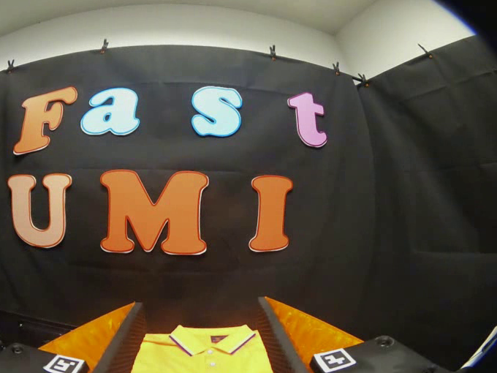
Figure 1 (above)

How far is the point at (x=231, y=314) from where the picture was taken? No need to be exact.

795 mm.

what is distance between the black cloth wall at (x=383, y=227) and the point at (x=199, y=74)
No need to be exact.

1163 mm.

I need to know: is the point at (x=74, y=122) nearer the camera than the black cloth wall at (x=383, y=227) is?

Yes.

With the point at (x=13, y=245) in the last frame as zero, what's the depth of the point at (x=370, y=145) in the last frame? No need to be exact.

595 mm.

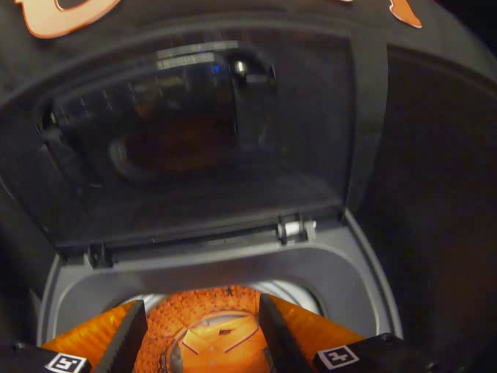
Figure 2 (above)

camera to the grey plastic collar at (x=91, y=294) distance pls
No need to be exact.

212 mm.

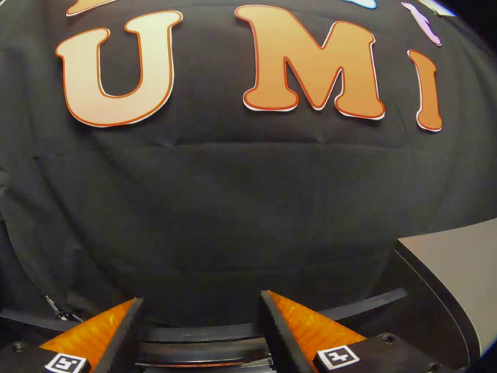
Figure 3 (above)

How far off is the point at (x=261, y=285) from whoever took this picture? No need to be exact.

626 mm.

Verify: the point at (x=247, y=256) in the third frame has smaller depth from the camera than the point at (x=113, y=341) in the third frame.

No.

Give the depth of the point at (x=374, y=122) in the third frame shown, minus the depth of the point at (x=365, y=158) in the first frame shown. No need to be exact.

-588 mm.

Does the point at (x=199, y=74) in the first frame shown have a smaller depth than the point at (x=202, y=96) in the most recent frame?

No.

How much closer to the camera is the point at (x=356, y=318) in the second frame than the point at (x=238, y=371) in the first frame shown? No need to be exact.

138 mm.

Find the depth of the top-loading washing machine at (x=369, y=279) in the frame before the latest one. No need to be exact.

201 mm.

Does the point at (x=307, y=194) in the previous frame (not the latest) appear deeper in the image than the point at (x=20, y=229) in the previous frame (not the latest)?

No.

